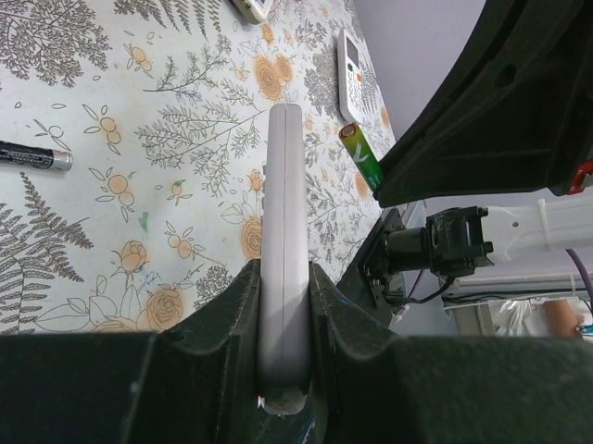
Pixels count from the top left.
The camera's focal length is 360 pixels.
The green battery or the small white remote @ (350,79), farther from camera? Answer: Looks like the small white remote.
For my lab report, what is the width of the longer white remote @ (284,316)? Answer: It measures about 1.5 centimetres.
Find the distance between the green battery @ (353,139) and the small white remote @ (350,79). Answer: ~37.9 centimetres
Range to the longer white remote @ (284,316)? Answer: Roughly 10.7 centimetres.
